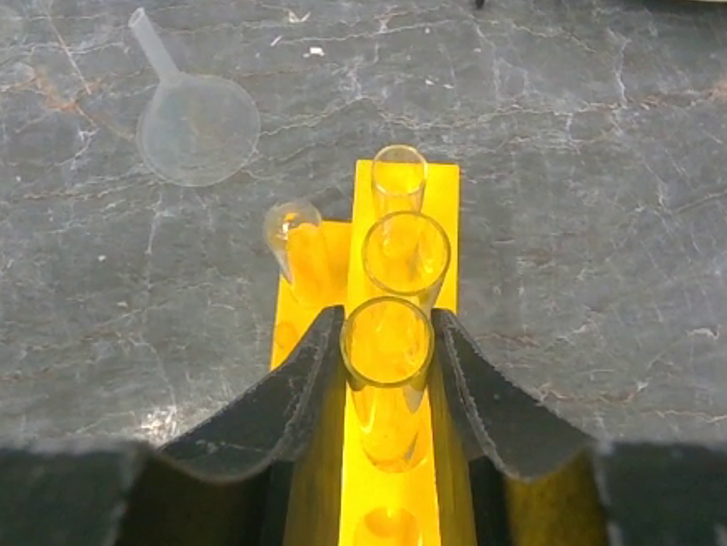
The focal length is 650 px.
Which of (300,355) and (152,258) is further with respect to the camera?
(152,258)

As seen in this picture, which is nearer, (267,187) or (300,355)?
(300,355)

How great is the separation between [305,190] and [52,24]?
173mm

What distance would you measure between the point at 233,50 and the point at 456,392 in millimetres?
303

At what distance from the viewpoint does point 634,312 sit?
1.039 ft

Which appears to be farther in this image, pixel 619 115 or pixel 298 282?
pixel 619 115

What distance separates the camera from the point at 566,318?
31.6 cm

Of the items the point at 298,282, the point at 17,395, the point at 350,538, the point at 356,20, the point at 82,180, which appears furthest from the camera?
the point at 356,20

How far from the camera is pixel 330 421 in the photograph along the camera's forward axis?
0.11 metres

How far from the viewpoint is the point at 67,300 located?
321 millimetres

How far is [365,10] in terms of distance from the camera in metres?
0.36

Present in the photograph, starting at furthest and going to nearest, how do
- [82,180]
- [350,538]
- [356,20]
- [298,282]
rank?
[356,20] > [82,180] > [298,282] > [350,538]

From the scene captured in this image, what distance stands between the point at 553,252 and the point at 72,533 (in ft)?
1.02

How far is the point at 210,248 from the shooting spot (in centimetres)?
32.6

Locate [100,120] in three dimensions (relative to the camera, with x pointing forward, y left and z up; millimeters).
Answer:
(344, 138, 80)

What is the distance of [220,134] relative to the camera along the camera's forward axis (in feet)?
1.12

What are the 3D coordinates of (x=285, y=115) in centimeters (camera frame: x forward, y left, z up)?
(34.4, 4.1, 8.4)

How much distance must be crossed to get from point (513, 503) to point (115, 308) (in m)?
0.30

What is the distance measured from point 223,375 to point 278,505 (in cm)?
25.4

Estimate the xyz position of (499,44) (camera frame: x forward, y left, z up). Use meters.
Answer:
(0.354, -0.076, 0.128)

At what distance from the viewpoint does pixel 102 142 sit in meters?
0.34

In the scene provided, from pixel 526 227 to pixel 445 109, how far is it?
3.05 inches

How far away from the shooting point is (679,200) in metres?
0.33
